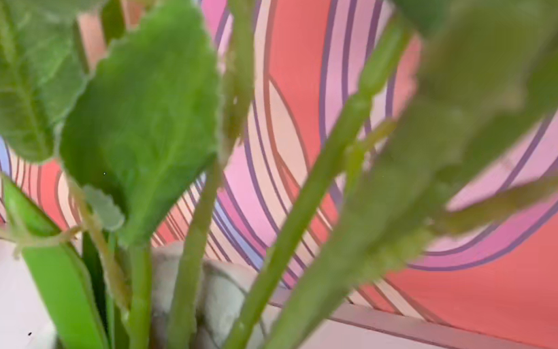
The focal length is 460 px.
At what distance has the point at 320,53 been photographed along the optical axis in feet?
1.20

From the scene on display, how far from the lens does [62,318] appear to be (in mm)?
114

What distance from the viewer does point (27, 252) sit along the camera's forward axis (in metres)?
0.11

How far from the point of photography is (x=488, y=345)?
0.45m
